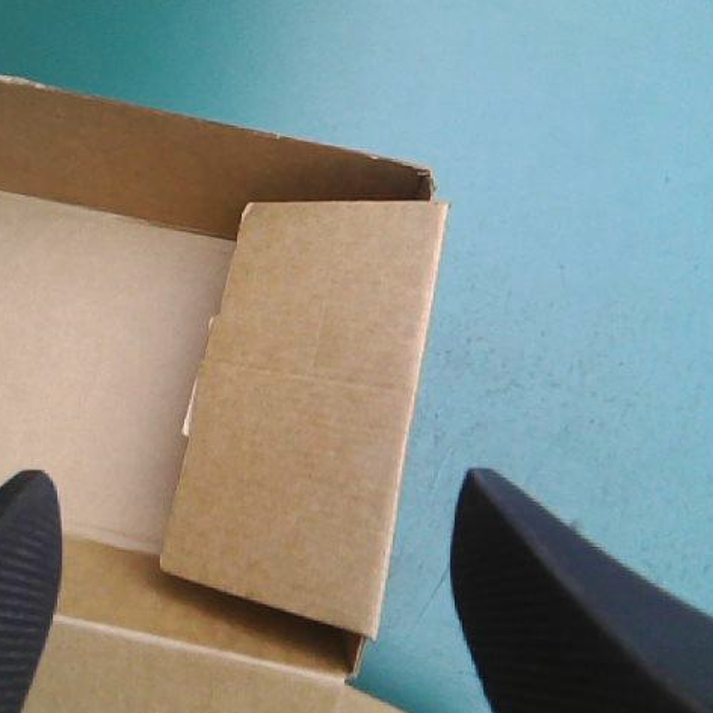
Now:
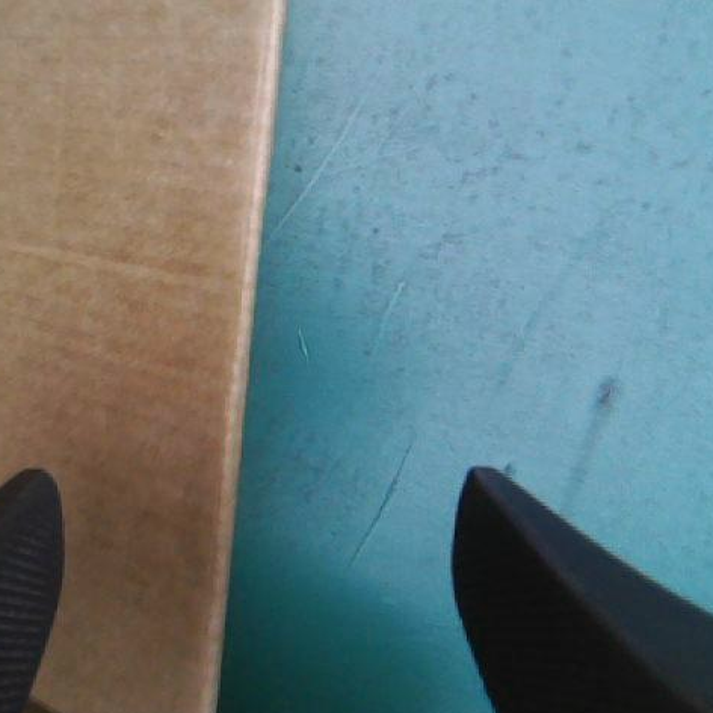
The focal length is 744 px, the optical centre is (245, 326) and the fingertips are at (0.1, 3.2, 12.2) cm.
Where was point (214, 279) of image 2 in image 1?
[398, 390]
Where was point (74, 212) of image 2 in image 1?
[324, 360]
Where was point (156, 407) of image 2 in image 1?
[363, 447]
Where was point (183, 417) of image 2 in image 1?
[378, 451]
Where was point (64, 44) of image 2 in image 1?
[326, 290]
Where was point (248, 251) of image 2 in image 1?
[415, 378]
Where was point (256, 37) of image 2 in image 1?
[424, 295]
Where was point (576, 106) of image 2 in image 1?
[549, 362]
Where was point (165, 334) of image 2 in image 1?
[371, 414]
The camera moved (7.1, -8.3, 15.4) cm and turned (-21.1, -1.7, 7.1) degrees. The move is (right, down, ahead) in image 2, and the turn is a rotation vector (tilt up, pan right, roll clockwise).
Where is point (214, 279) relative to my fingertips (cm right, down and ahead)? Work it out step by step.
In image 1: (398, 390)
Lens distortion: small
Without the rotation = (398, 390) rotated by (21.1, 1.7, -7.1) degrees = (418, 88)
Shift in x = 418 - 214 = 204 px
Pixels from centre = 418 - 245 = 173 px
Depth = (focal length · move right - pixels from centre · move ahead) / shift = (744 · 7.1 - 173 · 15.4) / 204 = (5282.4 - 2664.2) / 204 = 2618.2 / 204 = 12.8 cm
Right of the camera = (x - centre x) · depth / focal length = (214 - 245) · 12.8 / 744 = -0.5 cm
Down from the camera = (y - centre y) · depth / focal length = (279 - 326) · 12.8 / 744 = -0.8 cm
From the fingertips = (right, down, depth) - fingertips = (-0.5, -0.8, 12.8) - (0.1, 3.2, 12.2) = (-0.6, -4.0, 0.6) cm
Would closing now pinch that exact spot? no
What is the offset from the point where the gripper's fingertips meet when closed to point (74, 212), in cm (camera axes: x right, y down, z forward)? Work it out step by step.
In image 1: (324, 360)
Lens distortion: small
Without the rotation = (324, 360) rotated by (21.1, 1.7, -7.1) degrees = (338, 65)
Shift in x = 338 - 74 = 264 px
Pixels from centre = 338 - 245 = 93 px
Depth = (focal length · move right - pixels from centre · move ahead) / shift = (744 · 7.1 - 93 · 15.4) / 264 = (5282.4 - 1432.2) / 264 = 3850.2 / 264 = 14.6 cm
Right of the camera = (x - centre x) · depth / focal length = (74 - 245) · 14.6 / 744 = -3.4 cm
Down from the camera = (y - centre y) · depth / focal length = (212 - 326) · 14.6 / 744 = -2.2 cm
From the fingertips = (right, down, depth) - fingertips = (-3.4, -2.2, 14.6) - (0.1, 3.2, 12.2) = (-3.5, -5.4, 2.4) cm
Would closing now pinch that exact spot? no
